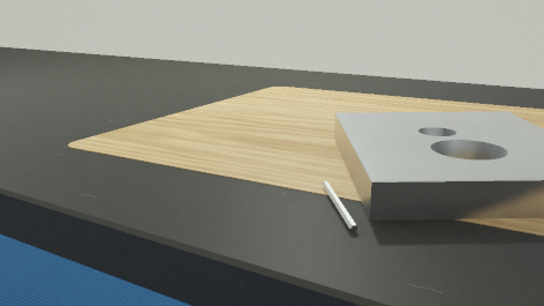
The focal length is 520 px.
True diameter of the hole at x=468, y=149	40 millimetres
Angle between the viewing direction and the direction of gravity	74°
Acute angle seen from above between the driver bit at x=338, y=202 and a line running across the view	83°
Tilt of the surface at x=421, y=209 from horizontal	90°
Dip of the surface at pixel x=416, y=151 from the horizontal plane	0°
